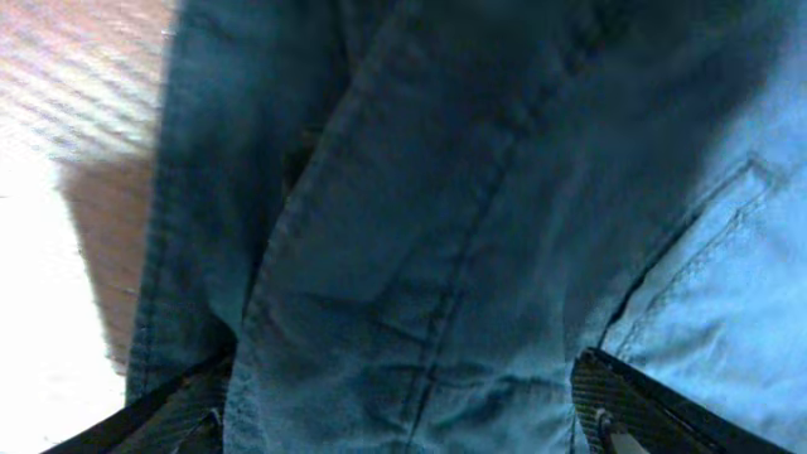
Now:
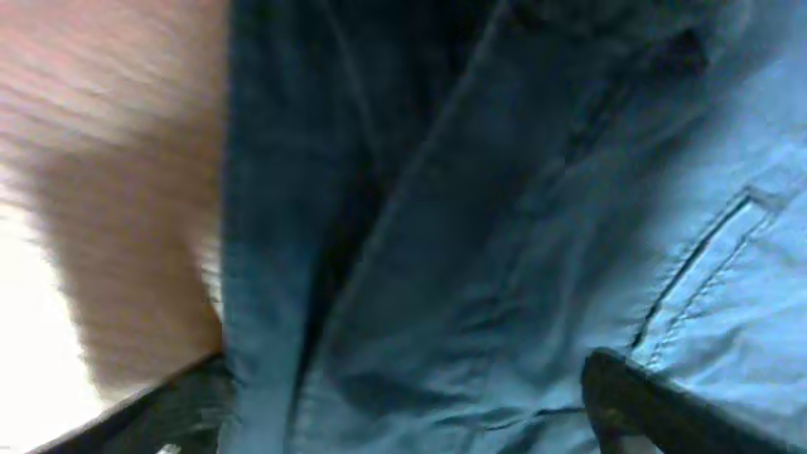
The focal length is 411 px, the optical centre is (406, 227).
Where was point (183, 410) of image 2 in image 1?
on the gripper
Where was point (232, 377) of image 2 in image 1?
on the gripper
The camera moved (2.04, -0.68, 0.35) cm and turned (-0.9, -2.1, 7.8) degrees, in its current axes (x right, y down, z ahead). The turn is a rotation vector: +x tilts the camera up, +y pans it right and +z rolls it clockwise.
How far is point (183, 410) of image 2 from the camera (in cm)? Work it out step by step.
Match in image 1: it moves with the camera, so can't triangulate
Depth by eye ≈ 7.5 cm
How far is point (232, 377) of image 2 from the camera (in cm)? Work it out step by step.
Match in image 1: it moves with the camera, so can't triangulate
Depth by eye ≈ 9.4 cm
